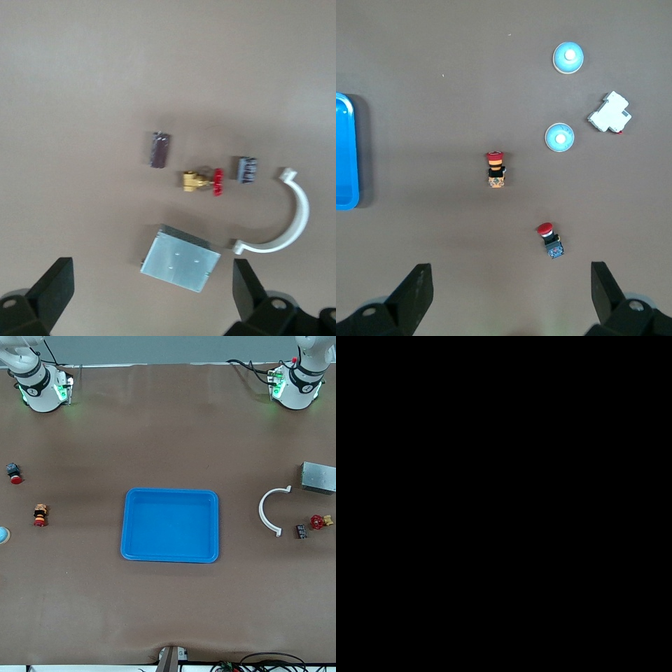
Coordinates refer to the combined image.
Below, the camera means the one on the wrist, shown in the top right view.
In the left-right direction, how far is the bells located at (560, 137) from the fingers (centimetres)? Right 8.0 centimetres.
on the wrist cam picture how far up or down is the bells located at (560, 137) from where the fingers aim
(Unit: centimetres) Up 7.8 centimetres.
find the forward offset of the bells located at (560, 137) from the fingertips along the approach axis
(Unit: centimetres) About 42.0 centimetres.
